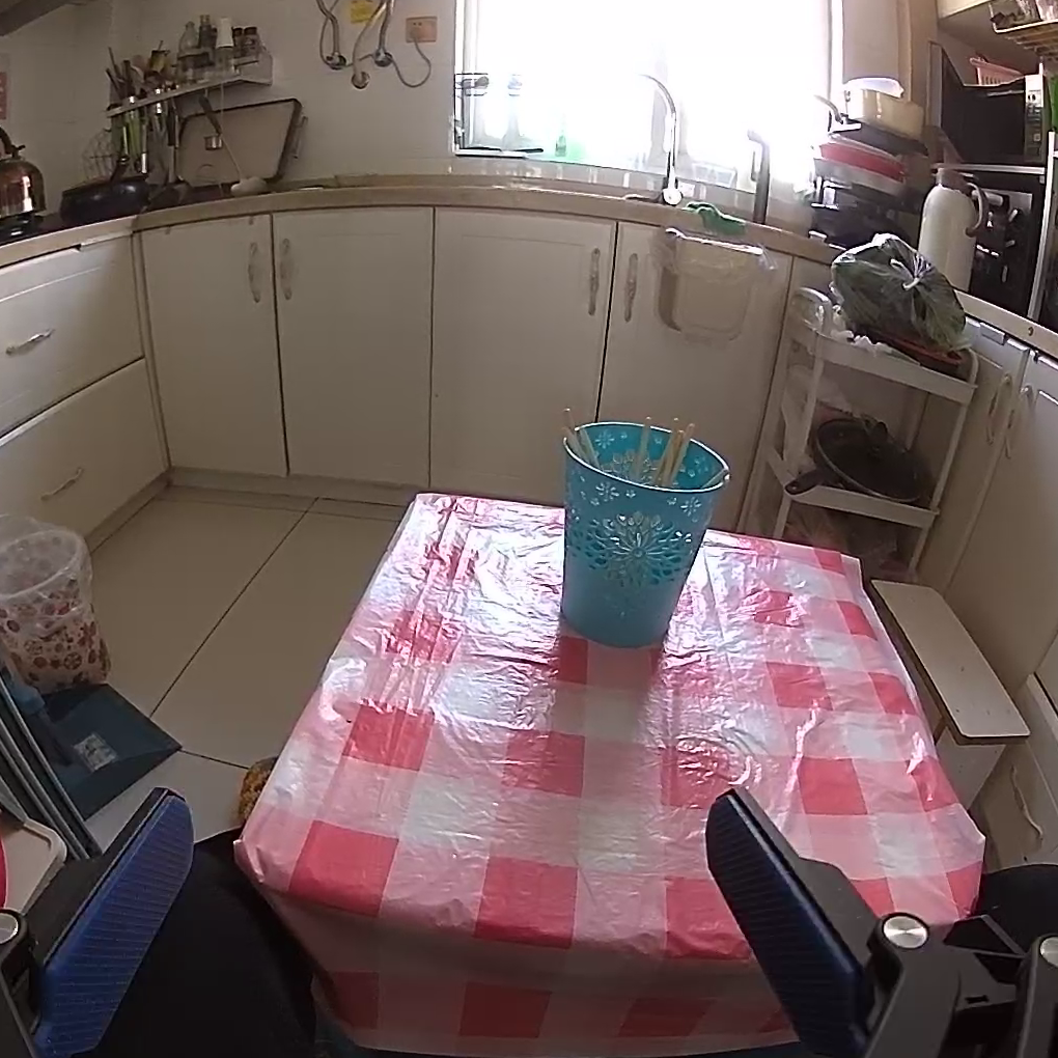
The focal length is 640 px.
<question>Is the blue perforated holder at pixel [633, 538] positioned nearer to the camera than the patterned bin at pixel [42, 606], or farther away from it? Select closer or farther.
[a] farther [b] closer</question>
<answer>b</answer>
<question>quick one: does the blue perforated holder at pixel [633, 538] move right or left to get to the patterned bin at pixel [42, 606]?
[a] right [b] left</question>
<answer>b</answer>
<question>In this image, would the red-and-white checked cloth at pixel [555, 803] be right or left of the trolley?
[a] right [b] left</question>
<answer>b</answer>
